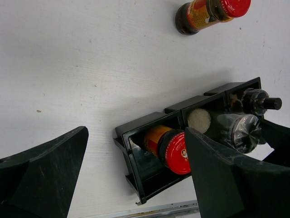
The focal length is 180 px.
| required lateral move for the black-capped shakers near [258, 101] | right |
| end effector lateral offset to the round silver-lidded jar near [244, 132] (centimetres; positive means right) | 17.8 |
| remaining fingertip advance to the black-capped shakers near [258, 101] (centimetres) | 16.8 |
